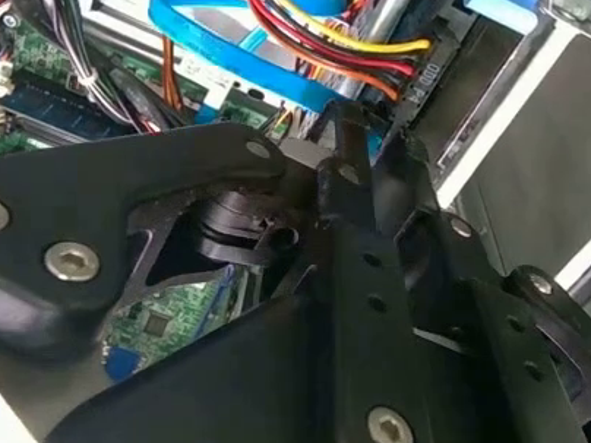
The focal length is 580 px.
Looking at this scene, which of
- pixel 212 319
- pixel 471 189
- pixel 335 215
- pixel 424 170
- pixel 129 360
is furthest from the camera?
pixel 129 360

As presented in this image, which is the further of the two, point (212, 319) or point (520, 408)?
point (212, 319)

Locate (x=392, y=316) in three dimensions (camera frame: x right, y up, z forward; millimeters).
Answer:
(13, -13, 81)

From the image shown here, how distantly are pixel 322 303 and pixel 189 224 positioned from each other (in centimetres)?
3.4

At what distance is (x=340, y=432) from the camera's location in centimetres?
6.1

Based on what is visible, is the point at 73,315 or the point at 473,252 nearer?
the point at 73,315

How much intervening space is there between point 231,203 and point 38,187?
0.035m

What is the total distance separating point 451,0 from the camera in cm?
13.3

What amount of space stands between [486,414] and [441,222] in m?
0.050

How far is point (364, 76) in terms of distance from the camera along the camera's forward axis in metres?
0.145

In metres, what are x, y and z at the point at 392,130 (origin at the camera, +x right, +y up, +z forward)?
(0.025, 0.024, 0.149)

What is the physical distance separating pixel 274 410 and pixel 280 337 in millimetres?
12

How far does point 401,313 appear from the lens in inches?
3.23

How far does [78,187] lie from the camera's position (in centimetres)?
8.1

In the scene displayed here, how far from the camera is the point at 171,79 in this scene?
263mm

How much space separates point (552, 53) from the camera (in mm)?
136

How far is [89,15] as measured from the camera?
29.4 centimetres

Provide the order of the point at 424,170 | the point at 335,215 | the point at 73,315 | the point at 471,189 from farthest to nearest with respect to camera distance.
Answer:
the point at 471,189
the point at 424,170
the point at 335,215
the point at 73,315

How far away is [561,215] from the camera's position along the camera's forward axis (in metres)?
0.210

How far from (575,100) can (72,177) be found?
0.673 feet

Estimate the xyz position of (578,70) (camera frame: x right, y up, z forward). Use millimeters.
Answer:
(116, 62, 227)

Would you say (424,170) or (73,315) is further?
(424,170)

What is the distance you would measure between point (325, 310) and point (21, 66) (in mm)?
284
